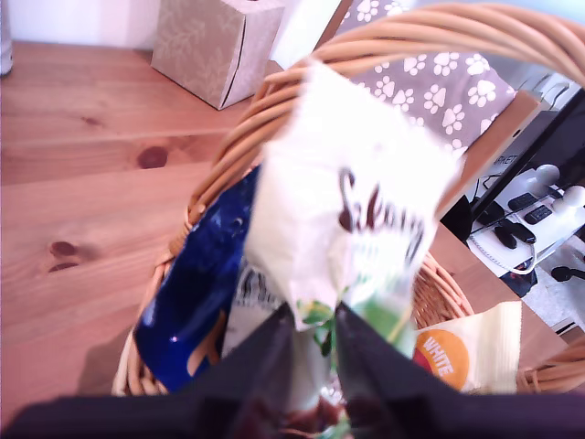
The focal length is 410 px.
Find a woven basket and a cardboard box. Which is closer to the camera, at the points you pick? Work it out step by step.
Woven basket: pixel (521, 34), depth ≈ 12.1 cm
Cardboard box: pixel (214, 43), depth ≈ 48.0 cm
Compare the depths: 12.1 < 48.0
Closer: woven basket
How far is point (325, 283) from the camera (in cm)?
11.2
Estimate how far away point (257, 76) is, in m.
0.558
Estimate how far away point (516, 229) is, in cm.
128.3
